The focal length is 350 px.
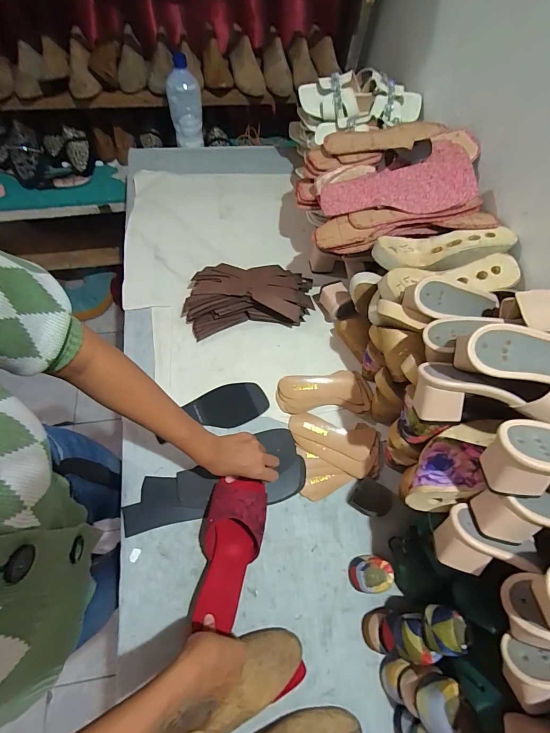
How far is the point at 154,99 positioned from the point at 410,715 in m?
1.33

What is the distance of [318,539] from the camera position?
573 millimetres

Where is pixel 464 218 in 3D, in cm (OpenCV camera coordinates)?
(33.4, -26.0, 61.3)

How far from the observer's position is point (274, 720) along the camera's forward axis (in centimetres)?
46.7

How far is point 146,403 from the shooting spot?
408mm

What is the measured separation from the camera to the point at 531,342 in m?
0.37

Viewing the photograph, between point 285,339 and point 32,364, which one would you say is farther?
point 285,339

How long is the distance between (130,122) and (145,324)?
721 millimetres

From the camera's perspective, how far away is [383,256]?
0.58 meters

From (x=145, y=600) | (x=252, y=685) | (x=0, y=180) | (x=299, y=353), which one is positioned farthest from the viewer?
(x=0, y=180)

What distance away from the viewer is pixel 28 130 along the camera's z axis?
937mm

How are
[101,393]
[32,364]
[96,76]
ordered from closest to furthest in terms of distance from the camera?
[32,364] < [101,393] < [96,76]

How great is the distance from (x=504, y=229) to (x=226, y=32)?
37.19 inches

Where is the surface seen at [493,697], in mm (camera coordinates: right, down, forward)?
(247, 374, 393)

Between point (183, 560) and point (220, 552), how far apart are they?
0.07 m

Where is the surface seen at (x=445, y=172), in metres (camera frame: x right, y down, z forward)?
(0.290, -0.329, 0.590)

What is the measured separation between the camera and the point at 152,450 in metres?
0.60

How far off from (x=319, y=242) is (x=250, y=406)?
32.4cm

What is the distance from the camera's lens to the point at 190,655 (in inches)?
14.27

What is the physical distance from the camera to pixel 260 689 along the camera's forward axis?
445 mm

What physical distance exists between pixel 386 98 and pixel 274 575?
0.96 metres

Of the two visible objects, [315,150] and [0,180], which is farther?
[0,180]

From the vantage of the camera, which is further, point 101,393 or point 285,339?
point 285,339
